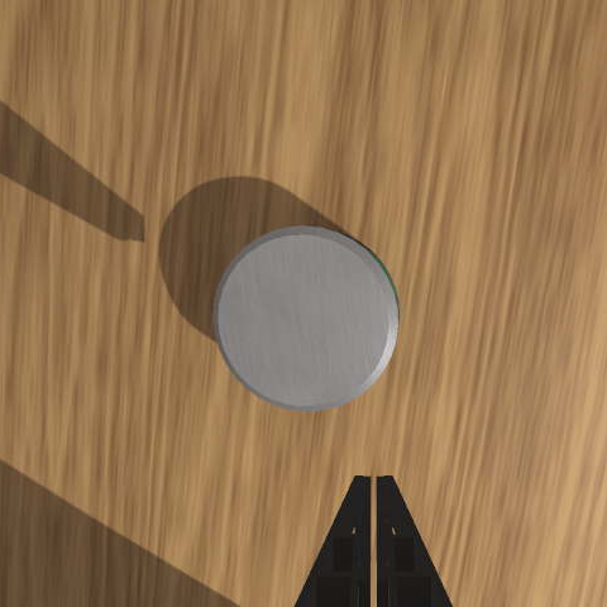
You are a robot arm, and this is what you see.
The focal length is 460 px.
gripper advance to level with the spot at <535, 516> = 9.6 centimetres.
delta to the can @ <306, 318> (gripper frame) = Left: 3.0 centimetres, up: 4.3 centimetres, forward: 7.0 centimetres.
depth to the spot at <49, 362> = 25.5 centimetres.
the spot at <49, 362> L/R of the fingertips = Left.
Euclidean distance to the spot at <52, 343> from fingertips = 21.2 centimetres.
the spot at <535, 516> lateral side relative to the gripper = Right.
